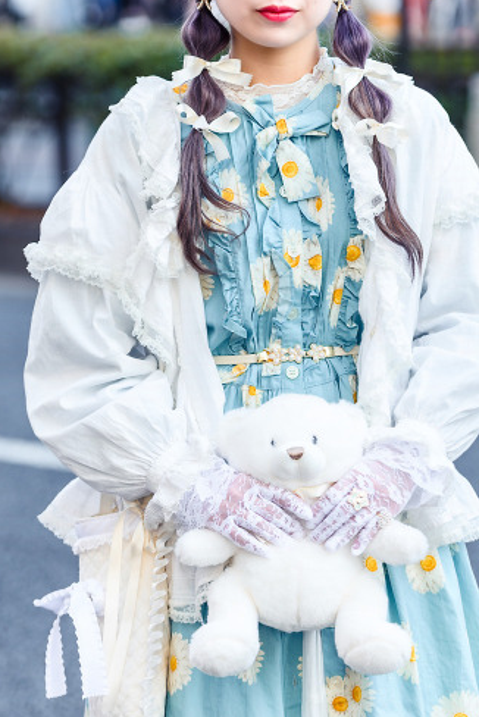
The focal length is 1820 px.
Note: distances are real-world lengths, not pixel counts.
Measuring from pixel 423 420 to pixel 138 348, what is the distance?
1.62 ft

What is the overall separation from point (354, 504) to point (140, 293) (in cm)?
49

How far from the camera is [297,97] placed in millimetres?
2873

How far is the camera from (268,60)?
2.86 meters

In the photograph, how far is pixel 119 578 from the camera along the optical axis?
2.79 metres

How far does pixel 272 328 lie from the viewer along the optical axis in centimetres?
283

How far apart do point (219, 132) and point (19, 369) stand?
6275mm

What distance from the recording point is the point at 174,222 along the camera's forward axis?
277 cm

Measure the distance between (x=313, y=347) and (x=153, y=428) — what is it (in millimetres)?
303

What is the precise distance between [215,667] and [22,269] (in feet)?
32.7

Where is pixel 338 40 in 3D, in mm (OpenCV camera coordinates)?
(159, -510, 2894)

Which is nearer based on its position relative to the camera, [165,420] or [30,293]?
[165,420]

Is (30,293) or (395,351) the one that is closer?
(395,351)

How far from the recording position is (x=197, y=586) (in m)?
2.73

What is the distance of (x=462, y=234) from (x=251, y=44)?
0.45 meters

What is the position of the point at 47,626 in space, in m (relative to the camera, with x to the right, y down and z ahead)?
(-0.56, 0.78, 5.32)

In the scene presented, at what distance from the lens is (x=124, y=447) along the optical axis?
8.85 ft

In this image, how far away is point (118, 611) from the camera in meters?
2.78

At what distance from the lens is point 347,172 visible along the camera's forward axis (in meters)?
2.84

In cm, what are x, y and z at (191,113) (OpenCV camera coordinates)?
(-7, -38, 280)
